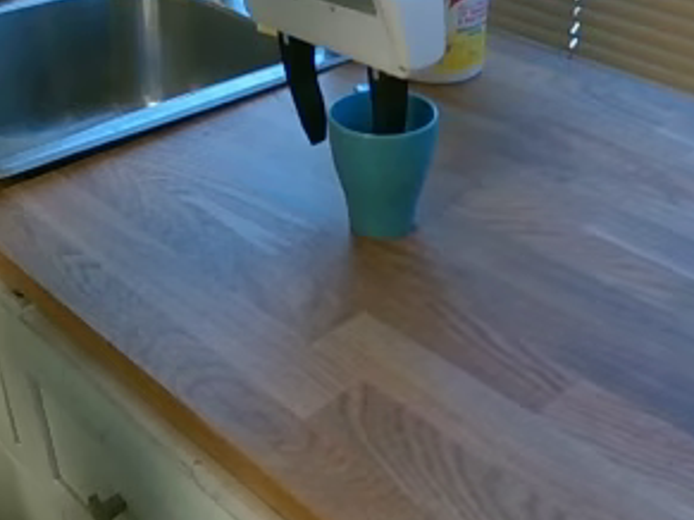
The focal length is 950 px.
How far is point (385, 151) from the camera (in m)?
0.698
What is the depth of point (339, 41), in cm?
66.9
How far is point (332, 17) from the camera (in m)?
0.665
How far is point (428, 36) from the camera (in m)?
0.617
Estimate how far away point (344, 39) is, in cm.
66.3
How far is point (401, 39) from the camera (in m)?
0.608
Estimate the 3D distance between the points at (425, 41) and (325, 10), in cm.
9.0
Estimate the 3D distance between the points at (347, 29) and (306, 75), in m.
0.094
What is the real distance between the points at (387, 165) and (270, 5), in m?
0.153
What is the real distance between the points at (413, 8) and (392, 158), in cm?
13.8
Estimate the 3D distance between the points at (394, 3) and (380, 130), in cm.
11.5
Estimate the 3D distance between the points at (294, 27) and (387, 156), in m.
0.119
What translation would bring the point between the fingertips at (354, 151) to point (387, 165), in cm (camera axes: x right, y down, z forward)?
2.6, 1.3, -3.9
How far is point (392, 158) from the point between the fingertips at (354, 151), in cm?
5.0
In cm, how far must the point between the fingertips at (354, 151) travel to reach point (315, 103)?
5.1
